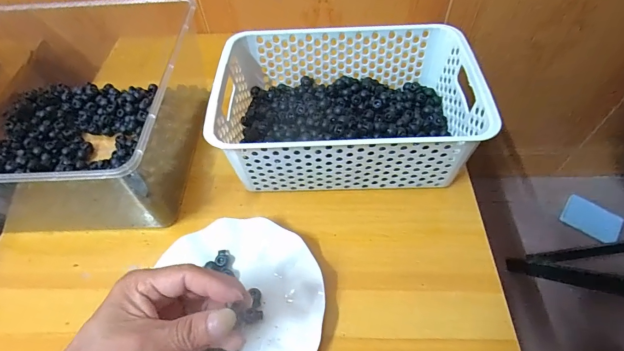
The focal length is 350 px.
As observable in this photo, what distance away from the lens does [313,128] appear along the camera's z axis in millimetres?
438

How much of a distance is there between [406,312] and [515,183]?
84.0cm

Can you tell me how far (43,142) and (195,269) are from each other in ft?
1.30

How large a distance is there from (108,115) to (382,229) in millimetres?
441

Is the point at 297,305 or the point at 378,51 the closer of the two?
the point at 297,305

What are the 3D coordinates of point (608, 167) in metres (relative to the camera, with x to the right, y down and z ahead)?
(0.833, -0.021, 0.975)

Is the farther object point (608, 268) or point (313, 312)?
point (608, 268)

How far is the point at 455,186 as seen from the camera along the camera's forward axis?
44.0cm

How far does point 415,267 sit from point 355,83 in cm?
26.5

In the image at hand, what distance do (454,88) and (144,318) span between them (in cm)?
42.6

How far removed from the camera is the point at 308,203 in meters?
0.45

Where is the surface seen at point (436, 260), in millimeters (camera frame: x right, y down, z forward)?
(137, 94, 383)

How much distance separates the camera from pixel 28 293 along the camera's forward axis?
0.39m

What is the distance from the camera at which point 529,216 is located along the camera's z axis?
990 millimetres

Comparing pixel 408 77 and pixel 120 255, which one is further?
pixel 408 77

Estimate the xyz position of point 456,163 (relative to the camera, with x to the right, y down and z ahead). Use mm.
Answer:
(162, -14, 389)

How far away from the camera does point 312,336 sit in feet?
1.09

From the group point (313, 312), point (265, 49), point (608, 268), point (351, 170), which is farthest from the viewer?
point (608, 268)

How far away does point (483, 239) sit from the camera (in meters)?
0.39

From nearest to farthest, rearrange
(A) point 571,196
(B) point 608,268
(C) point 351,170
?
1. (C) point 351,170
2. (B) point 608,268
3. (A) point 571,196

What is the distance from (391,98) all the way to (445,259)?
0.23 metres

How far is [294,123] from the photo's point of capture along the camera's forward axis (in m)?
0.45

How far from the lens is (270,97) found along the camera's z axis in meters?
0.50
